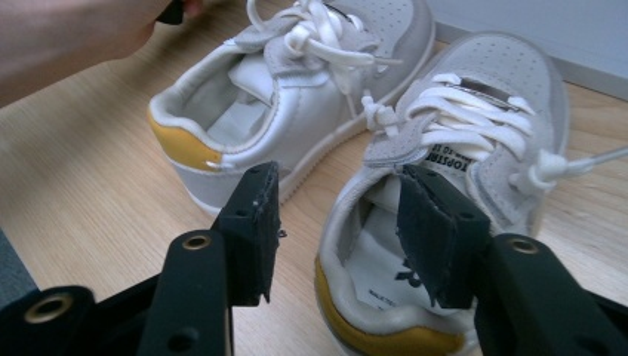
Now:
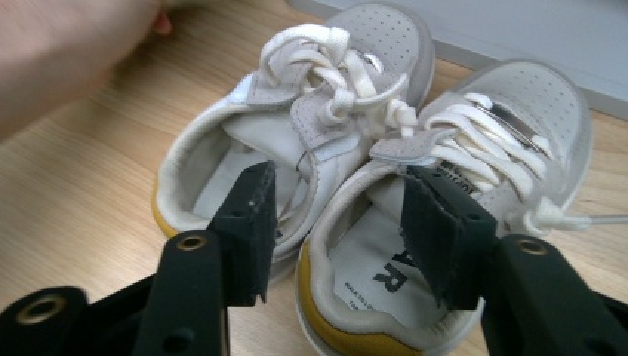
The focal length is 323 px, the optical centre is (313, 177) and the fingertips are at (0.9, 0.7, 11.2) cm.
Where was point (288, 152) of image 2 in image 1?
[266, 88]
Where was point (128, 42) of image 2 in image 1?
[156, 5]
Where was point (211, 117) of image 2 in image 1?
[211, 57]
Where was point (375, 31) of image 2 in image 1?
[371, 5]
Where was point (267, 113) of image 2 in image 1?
[256, 56]
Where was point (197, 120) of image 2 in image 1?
[203, 60]
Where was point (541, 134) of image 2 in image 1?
[515, 94]
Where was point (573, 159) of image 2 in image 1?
[553, 111]
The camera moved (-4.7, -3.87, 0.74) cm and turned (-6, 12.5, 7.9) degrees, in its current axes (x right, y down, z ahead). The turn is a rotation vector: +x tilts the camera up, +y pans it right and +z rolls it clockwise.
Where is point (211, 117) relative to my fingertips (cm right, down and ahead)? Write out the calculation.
In image 1: (211, 57)
Lens distortion: small
Corrected for the turn = (211, 57) rotated by (6, -12.5, -7.9) degrees = (98, 24)
Disparity in x = 98 − 211 = -113 px
Pixels from centre = 98 − 313 = -215 px
Depth = (focal length × move right − pixels from centre × move ahead) ÷ disparity = (323 × (-4.7) − (-215) × 0.74) ÷ (-113) = (-1518.1 − (-159.1)) ÷ (-113) = -1359 ÷ (-113) = 12.0 cm
Right of the camera = (x − centre x) × depth ÷ focal length = (211 − 313) × 12.0 ÷ 323 = -3.8 cm
Down from the camera = (y − centre y) × depth ÷ focal length = (117 − 177) × 12.0 ÷ 323 = -2.2 cm
Offset = (right, down, depth) − fingertips = (-3.8, -2.2, 12.0) − (0.9, 0.7, 11.2) = (-4.7, -2.9, 0.8) cm
Between the fingers? no
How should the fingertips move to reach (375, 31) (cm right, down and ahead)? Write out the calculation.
In image 1: (371, 5)
Lens distortion: small
Corrected for the turn = (371, 5) rotated by (6, -12.5, -7.9) degrees = (274, -42)
Disparity in x = 274 − 375 = -101 px
Pixels from centre = 274 − 313 = -39 px
Depth = (focal length × move right − pixels from centre × move ahead) ÷ disparity = (323 × (-4.7) − (-39) × 0.74) ÷ (-101) = (-1518.1 − (-28.86)) ÷ (-101) = -1489.24 ÷ (-101) = 14.7 cm
Right of the camera = (x − centre x) × depth ÷ focal length = (375 − 313) × 14.7 ÷ 323 = 2.8 cm
Down from the camera = (y − centre y) × depth ÷ focal length = (31 − 177) × 14.7 ÷ 323 = -6.6 cm
Offset = (right, down, depth) − fingertips = (2.8, -6.6, 14.7) − (0.9, 0.7, 11.2) = (1.9, -7.3, 3.5) cm
Between the fingers? no
